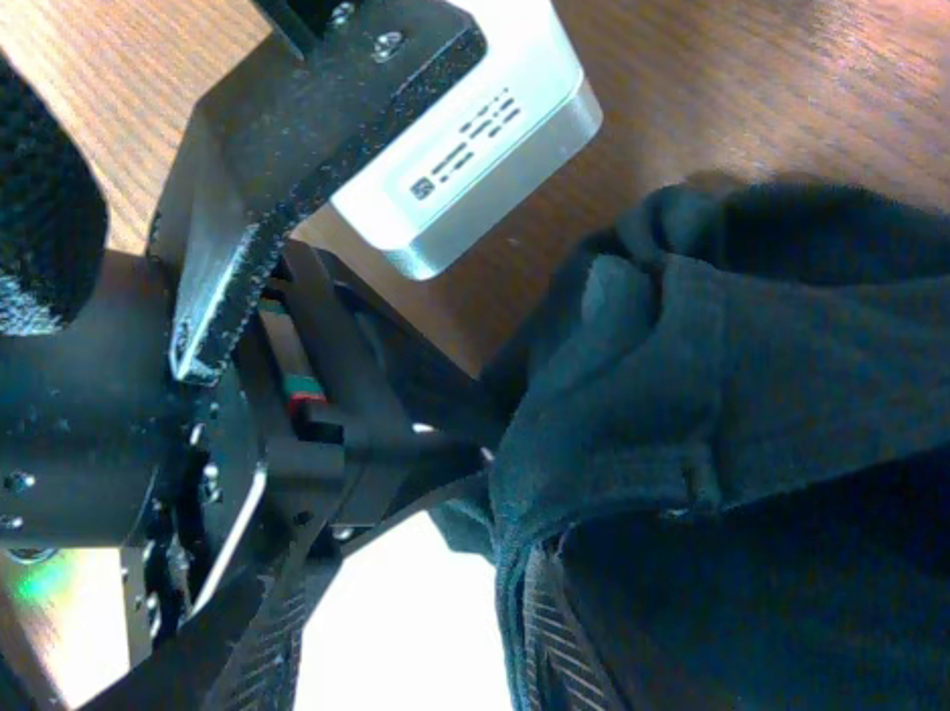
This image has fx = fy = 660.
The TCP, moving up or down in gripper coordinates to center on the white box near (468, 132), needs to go 5.9 cm up.
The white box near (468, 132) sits 6.6 cm from the gripper's fingertips.
